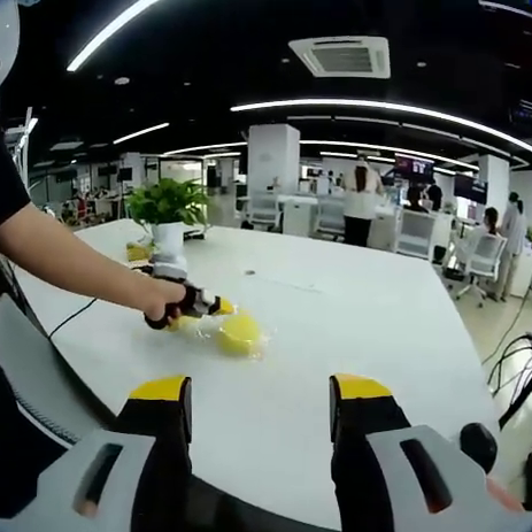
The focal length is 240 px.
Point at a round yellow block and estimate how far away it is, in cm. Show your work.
Pixel: (240, 333)
Opposite edges: (221, 330), (259, 338)
Size in pixels = sqrt((259 - 221)^2 + (338 - 330)^2) = 39 px
Real size ≈ 7.5 cm
Depth = focal length * real size / size in pixels = 240 * 7.5 / 39 = 46.2 cm
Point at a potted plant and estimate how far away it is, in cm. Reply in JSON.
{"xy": [169, 203], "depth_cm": 92.2}
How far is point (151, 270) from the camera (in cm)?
42.1
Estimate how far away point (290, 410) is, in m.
0.32
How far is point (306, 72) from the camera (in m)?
2.51
